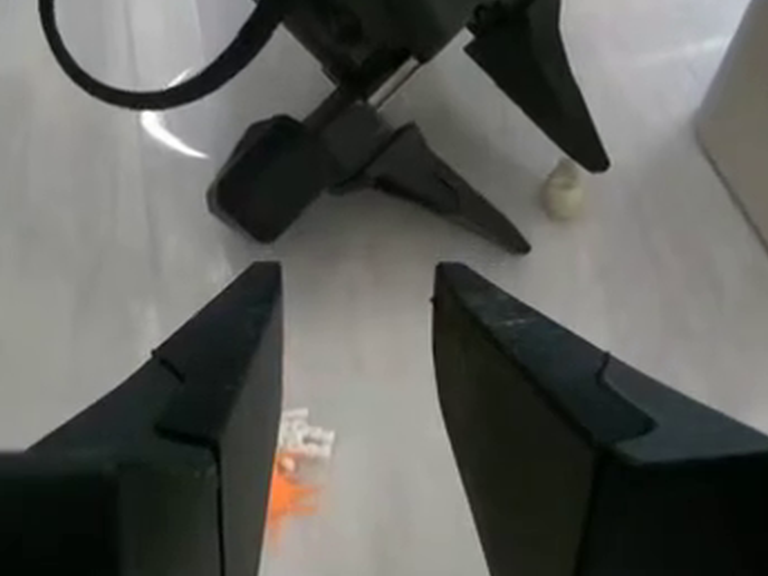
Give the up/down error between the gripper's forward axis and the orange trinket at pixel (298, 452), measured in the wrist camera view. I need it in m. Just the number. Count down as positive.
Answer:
+0.116
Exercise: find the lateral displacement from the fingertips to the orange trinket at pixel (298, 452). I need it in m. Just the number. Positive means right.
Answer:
-0.012
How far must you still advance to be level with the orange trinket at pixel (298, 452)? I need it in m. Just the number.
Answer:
0.102
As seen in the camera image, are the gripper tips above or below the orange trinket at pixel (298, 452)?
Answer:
above
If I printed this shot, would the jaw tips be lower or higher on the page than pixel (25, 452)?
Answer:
higher
